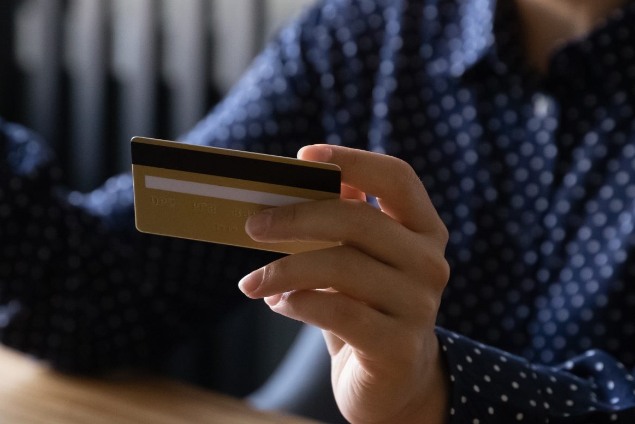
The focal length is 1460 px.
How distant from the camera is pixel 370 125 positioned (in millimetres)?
1318

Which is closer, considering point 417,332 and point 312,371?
point 417,332

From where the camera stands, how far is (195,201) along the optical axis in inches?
24.7

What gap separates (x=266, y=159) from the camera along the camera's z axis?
2.05ft

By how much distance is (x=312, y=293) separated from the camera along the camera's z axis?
679 mm

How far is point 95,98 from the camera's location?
5.91ft

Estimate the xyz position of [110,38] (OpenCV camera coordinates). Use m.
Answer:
(-0.26, -0.21, 1.80)

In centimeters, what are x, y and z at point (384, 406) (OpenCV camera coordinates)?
(3, 10, 73)

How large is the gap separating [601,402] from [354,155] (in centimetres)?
26

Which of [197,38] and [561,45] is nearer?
[561,45]

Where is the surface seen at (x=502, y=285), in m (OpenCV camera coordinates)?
(0.15, 0.06, 1.22)

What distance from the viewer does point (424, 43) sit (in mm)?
1297

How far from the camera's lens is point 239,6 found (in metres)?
1.63

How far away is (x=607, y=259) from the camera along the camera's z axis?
1.15 metres

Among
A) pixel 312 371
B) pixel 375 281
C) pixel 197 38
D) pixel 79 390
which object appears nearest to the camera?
pixel 375 281

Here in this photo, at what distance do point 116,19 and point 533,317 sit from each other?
32.1 inches

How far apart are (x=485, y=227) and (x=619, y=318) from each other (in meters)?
0.14

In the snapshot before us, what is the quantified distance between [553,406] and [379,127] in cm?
51

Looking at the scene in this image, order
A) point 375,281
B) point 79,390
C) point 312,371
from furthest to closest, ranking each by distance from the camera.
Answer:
point 312,371 > point 79,390 > point 375,281

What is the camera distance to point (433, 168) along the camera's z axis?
4.15 feet

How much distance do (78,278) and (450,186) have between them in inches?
12.8

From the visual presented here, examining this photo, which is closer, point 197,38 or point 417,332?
point 417,332

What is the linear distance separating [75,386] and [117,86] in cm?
82
